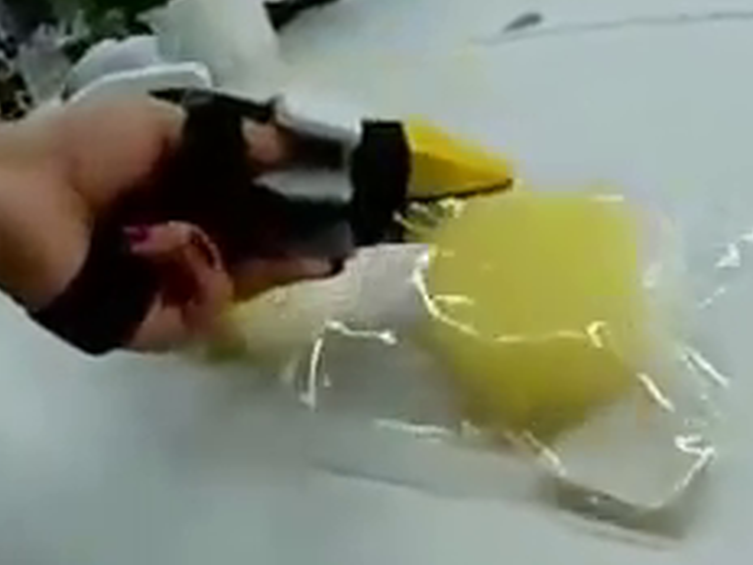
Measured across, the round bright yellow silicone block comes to 75 mm.
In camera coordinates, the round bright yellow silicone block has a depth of 230 mm.
